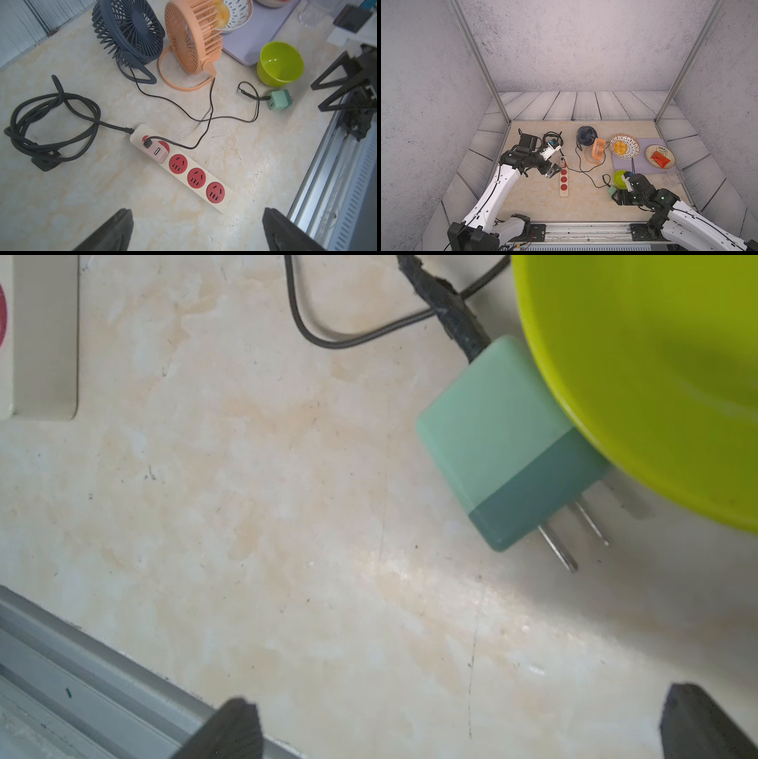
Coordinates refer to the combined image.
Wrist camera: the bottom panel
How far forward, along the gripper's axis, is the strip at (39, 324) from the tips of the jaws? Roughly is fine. The strip at (39, 324): 7 inches.
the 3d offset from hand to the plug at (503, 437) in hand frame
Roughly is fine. The move is 1 inch to the right, 1 inch up and 2 inches forward.
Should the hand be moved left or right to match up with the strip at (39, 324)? Hmm, left.
